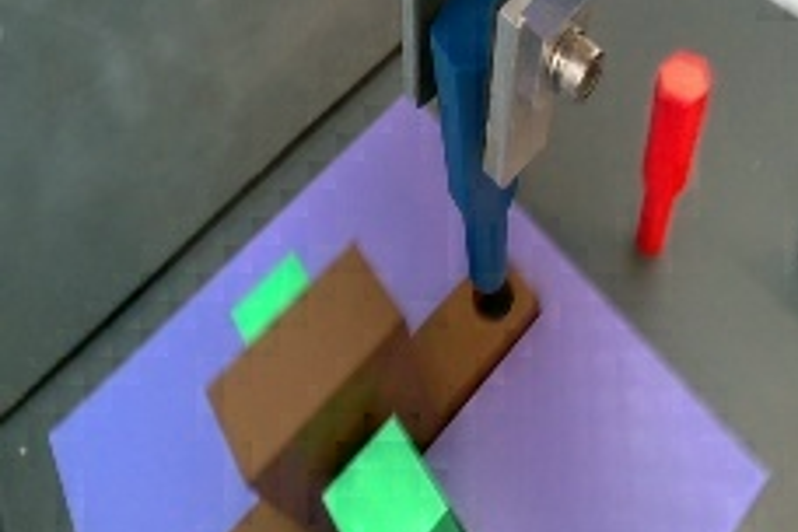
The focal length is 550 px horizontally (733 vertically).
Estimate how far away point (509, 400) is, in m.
0.239
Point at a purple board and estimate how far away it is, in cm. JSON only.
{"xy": [593, 488], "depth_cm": 21.8}
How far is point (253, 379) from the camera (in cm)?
17.2
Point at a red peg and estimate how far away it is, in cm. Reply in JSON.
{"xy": [687, 78], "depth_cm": 24.0}
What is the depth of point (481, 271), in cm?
21.1
